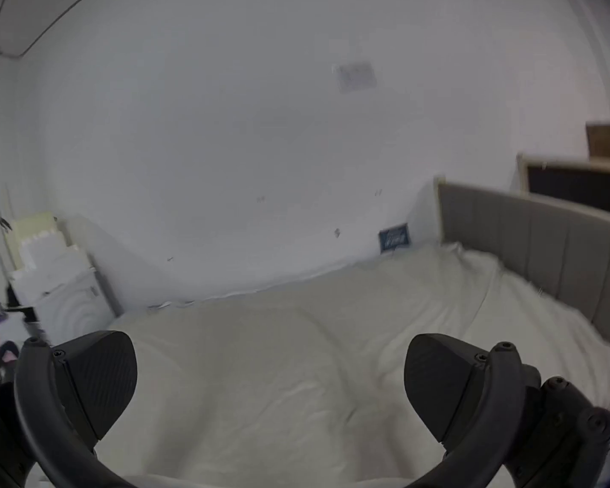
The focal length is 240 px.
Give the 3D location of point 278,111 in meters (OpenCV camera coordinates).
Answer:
(-0.121, -0.666, 1.096)

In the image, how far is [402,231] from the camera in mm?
1305

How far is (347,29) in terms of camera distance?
0.969m

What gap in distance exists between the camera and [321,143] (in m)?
1.154

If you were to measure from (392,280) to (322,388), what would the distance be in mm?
561

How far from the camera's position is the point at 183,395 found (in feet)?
1.992

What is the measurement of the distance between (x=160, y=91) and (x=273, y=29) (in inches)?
28.86

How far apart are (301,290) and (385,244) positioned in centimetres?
54.2

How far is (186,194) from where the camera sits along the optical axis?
119.1 cm

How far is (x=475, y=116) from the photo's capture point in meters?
1.121

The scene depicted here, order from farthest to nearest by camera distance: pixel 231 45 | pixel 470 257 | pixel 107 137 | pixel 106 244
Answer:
1. pixel 106 244
2. pixel 107 137
3. pixel 231 45
4. pixel 470 257

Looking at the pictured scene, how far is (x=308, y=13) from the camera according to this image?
36.62 inches

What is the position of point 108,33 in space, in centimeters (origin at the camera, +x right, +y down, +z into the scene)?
(-130.6, -141.3, 80.9)

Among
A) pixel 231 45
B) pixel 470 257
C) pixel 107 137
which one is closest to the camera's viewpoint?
pixel 470 257

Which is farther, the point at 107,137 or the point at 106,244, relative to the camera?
the point at 106,244

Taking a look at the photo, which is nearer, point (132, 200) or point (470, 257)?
point (470, 257)

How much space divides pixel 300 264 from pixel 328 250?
171 millimetres

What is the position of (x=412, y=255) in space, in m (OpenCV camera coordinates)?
(0.533, 0.063, 1.132)

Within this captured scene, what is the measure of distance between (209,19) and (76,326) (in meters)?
1.977

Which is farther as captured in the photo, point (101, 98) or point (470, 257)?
point (101, 98)

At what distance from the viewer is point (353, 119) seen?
1126 millimetres

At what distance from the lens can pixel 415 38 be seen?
0.981 m

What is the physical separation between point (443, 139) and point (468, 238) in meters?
0.607
